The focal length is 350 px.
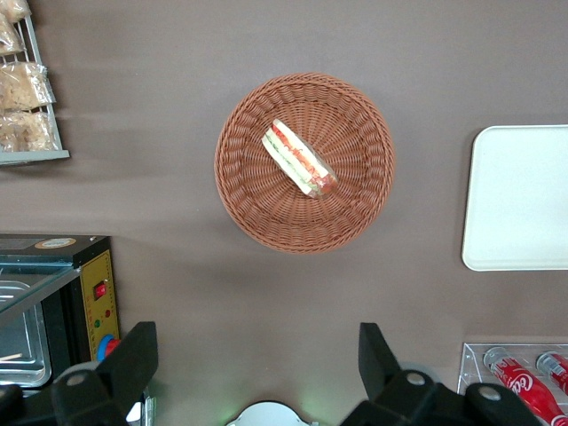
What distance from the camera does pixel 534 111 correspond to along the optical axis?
1.922ft

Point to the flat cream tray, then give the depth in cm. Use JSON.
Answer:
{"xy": [519, 195], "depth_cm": 61.8}

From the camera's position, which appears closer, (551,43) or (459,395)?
(459,395)

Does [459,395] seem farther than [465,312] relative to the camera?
No

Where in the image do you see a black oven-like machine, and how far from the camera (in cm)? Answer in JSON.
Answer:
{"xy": [53, 302], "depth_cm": 53.6}

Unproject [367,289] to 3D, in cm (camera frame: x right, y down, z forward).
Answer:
(15.8, 14.0, 66.7)

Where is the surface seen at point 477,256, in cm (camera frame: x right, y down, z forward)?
(36.1, 7.2, 64.5)

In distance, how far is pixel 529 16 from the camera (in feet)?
1.82

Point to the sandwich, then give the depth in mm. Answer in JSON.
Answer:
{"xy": [300, 160], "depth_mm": 509}

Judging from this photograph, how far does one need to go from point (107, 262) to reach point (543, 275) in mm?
828

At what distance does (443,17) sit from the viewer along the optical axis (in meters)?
0.56

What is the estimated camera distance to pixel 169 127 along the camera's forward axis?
60.3cm

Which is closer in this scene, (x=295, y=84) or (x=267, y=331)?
(x=295, y=84)

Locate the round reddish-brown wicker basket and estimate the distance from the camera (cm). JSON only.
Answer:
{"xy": [240, 195], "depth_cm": 60.0}

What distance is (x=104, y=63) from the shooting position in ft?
1.90

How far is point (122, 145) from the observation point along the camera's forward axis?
61.1cm

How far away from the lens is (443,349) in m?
0.69

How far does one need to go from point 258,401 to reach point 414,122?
640mm

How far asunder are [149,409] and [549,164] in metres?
0.91

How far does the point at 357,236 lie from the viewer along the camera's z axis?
23.09 inches

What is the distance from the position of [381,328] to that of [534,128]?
456 millimetres
